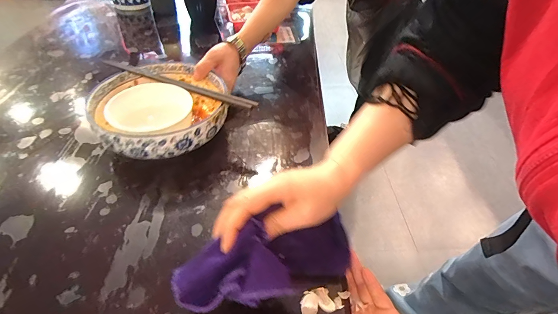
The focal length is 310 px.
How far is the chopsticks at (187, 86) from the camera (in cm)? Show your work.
Opposite edges: (104, 63), (256, 106)
True span ≈ 23.2 cm
Span in the image = √((256 - 104)² + (106 - 63)²) = 158 px
Depth = focal length × true span / span in the image = 310 × 23.2 / 158 = 45.5 cm
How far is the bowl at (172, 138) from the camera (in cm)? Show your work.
Opposite edges: (84, 108), (228, 108)
True span ≈ 21.8 cm
Span in the image = 228 - 84 = 144 px
Depth = focal length × true span / span in the image = 310 × 21.8 / 144 = 46.9 cm
